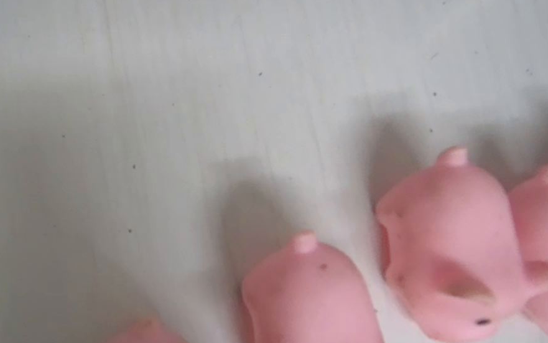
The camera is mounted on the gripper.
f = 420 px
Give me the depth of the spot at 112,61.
roughly 11.4 cm

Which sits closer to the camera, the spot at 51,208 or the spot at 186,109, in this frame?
the spot at 51,208

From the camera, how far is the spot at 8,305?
roughly 9.0 cm

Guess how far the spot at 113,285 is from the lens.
roughly 10.4 cm

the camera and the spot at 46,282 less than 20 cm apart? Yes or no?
yes

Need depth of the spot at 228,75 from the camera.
roughly 13.0 cm

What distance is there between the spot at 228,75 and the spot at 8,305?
roughly 8.8 cm

